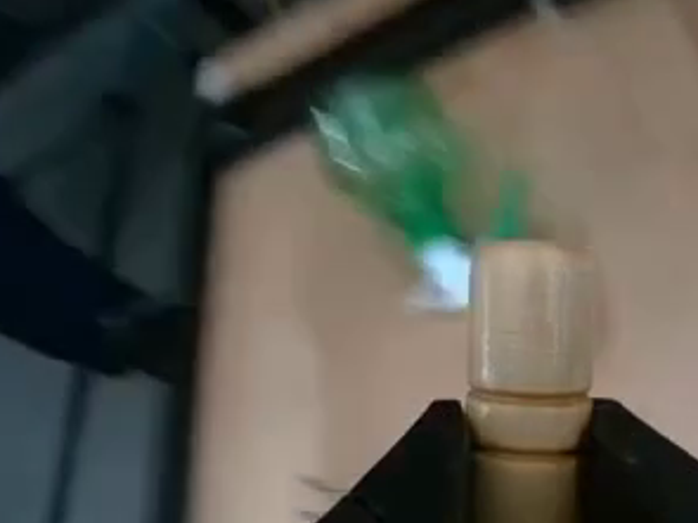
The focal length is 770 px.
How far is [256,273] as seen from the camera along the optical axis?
590mm

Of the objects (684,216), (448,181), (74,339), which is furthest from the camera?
(74,339)

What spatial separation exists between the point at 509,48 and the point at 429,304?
0.723 feet

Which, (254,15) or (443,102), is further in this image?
(254,15)

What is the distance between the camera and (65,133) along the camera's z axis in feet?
10.65

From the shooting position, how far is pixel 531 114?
1.682 ft

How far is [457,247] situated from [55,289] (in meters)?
1.43

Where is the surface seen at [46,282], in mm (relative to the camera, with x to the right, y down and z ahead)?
(-629, 48, 1707)

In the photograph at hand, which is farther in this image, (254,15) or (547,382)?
(254,15)

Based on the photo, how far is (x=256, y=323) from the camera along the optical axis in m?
0.56

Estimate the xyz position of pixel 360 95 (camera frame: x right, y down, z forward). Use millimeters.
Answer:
(9, -104, 492)

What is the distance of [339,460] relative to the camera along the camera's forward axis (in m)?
0.45

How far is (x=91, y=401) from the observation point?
85.41 inches

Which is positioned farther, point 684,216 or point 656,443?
point 684,216

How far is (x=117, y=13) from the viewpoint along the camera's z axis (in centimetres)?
348.5

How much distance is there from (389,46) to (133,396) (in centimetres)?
165.3

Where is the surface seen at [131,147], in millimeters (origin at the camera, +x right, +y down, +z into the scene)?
(-755, -398, 2855)

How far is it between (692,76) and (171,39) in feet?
9.26

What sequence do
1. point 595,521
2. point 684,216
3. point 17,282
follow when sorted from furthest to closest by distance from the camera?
point 17,282 > point 684,216 > point 595,521

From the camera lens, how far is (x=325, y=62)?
2.203 ft

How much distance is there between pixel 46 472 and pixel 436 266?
76.49 inches

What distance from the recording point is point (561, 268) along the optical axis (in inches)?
3.83

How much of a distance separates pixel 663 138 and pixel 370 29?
0.992 ft
